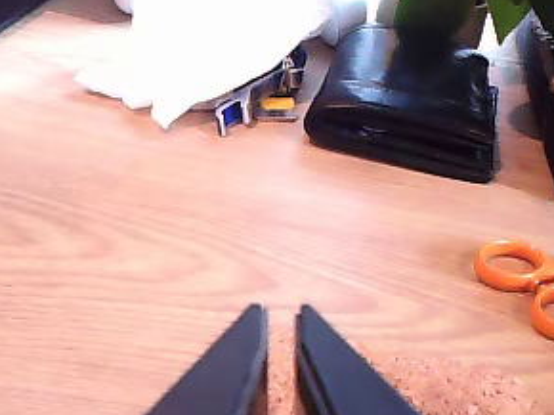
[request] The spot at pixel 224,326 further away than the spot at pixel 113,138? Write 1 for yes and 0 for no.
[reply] 0
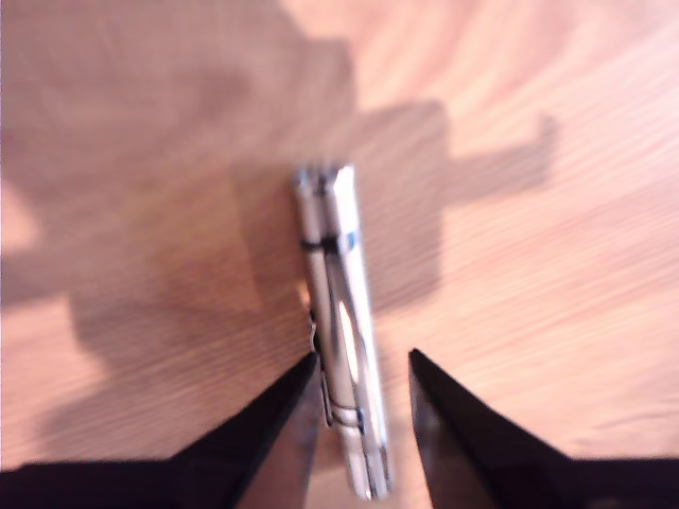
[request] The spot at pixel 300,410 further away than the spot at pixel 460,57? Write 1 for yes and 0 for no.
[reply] 0
